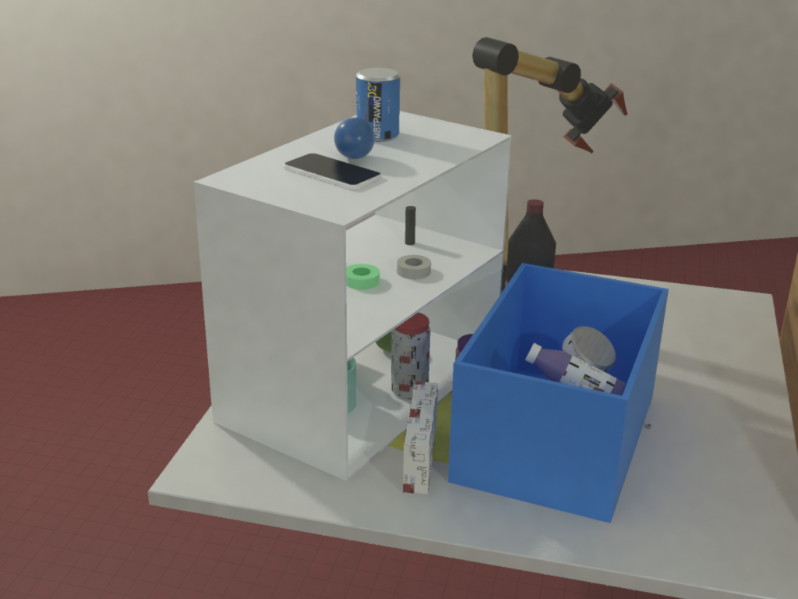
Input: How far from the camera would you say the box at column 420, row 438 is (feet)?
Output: 5.3
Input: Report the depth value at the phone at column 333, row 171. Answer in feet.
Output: 5.3
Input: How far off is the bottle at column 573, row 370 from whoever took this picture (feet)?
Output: 5.2
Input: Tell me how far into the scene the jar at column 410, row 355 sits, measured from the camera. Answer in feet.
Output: 6.0
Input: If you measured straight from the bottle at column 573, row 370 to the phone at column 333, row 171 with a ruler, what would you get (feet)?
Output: 1.6
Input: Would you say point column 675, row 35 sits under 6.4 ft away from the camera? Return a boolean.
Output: false
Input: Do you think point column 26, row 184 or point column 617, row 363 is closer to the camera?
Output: point column 617, row 363
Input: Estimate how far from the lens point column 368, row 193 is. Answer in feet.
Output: 5.1
